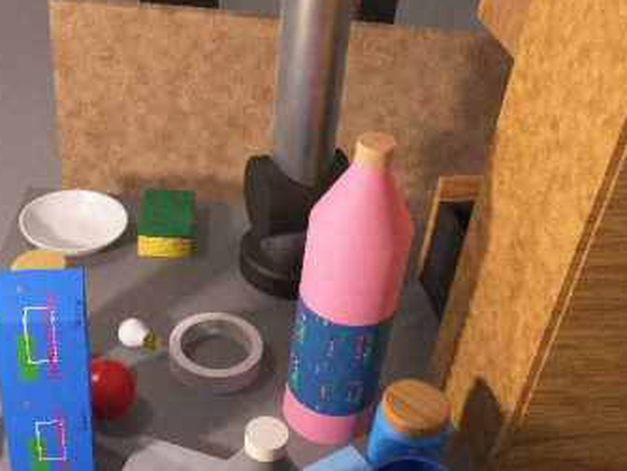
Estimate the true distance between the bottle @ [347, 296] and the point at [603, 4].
292 mm.

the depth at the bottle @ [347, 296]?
740 mm.

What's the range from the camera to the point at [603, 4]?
620 mm.

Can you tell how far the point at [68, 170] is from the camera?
1398 mm.

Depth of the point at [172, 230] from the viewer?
1039 mm.

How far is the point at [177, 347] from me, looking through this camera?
897 mm.

